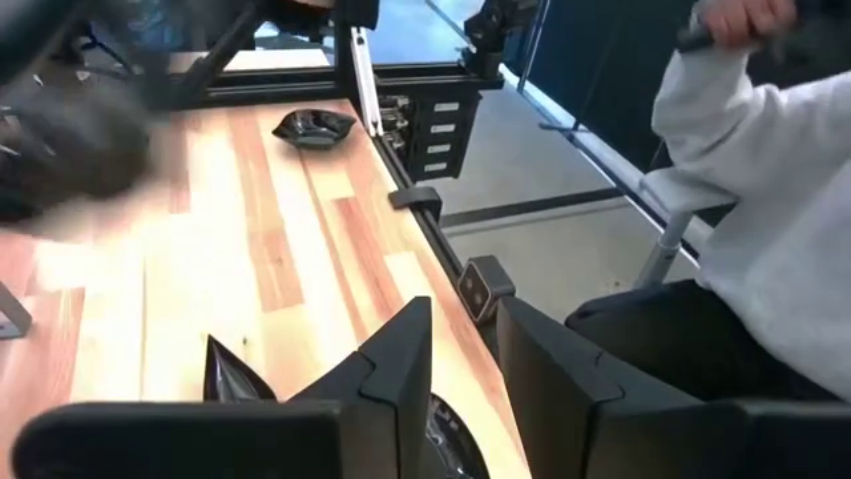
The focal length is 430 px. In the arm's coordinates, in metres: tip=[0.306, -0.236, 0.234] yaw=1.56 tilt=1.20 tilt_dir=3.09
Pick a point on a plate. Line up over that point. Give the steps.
Plate: at (234, 383)
Where the gripper would land: below the image
Offset right in the image ≈ -0.134 m
Offset up in the image ≈ 0.100 m
Image right, in the arm's axes = (cos(yaw), sin(yaw)) = (cos(1.56), sin(1.56)) = (0.011, 1.000)
Image up, in the arm's axes = (-sin(yaw), cos(yaw)) = (-1.000, 0.011)
Move = offset right × image right + offset up × image up = -0.134 × (0.011, 1.000) + 0.100 × (-1.000, 0.011) = (-0.101, -0.133) m
New position = tip + move = (0.306, -0.236) + (-0.101, -0.133) = (0.205, -0.369) m
Distance to move = √((-0.101)² + (-0.133)²) = 0.167 m
Already lined up (within 0.02 m)? 0.167 ≥ 0.02, so no
